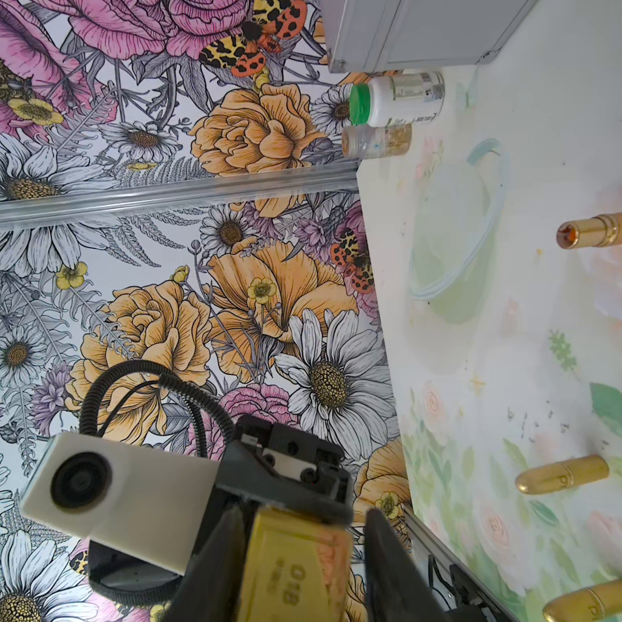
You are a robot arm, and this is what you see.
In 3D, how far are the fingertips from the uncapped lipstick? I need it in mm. Looks like 252 mm.
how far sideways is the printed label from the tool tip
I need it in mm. Looks like 4 mm left.
